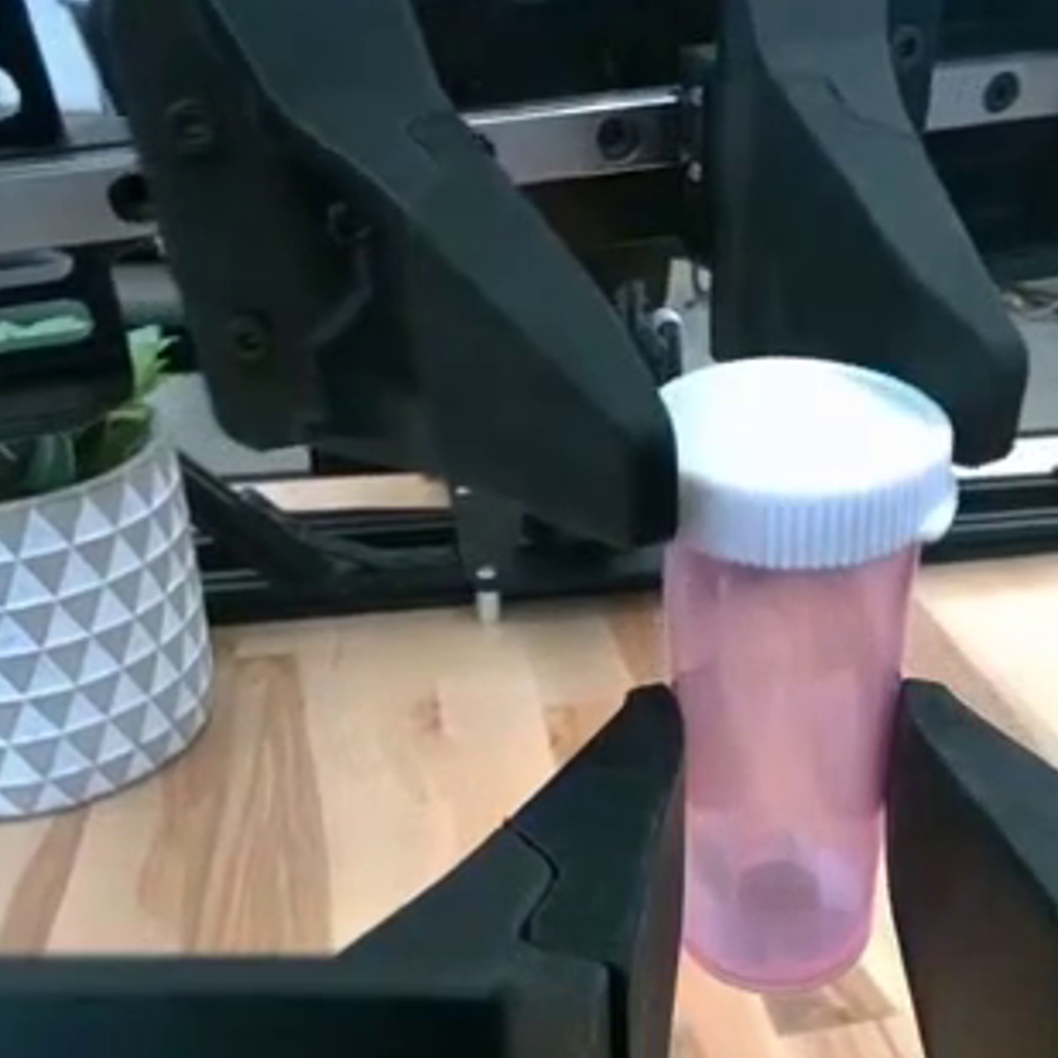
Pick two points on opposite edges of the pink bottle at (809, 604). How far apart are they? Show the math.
Real size ≈ 6.2 cm
Edge pixels: (809, 361), (809, 987)
Size in pixels = 987 − 361 = 626 px
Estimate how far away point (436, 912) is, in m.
0.063
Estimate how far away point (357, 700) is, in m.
0.491
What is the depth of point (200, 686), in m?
0.456
